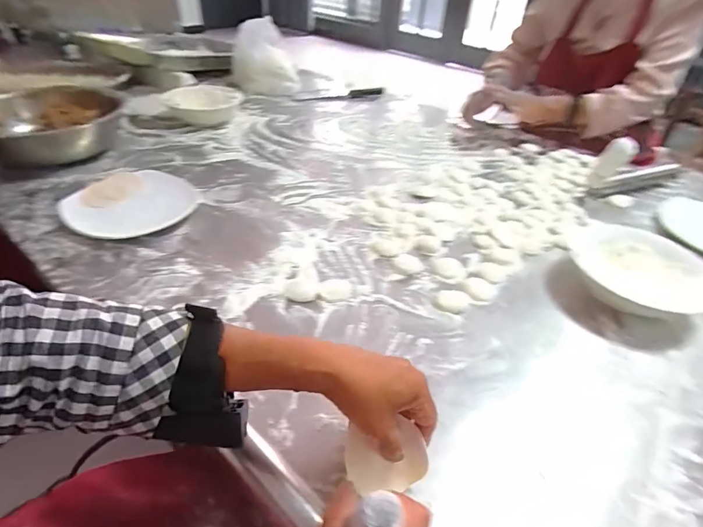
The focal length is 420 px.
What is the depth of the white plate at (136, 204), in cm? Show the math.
Endpoints: (60, 219), (197, 190)
Real size ~ 21.9 cm
Apparent size = sqrt((197 - 60)**2 + (219 - 190)**2) = 140 px
Distance = focal length * real size / apparent size = 420 * 21.9 / 140 = 65.7 cm
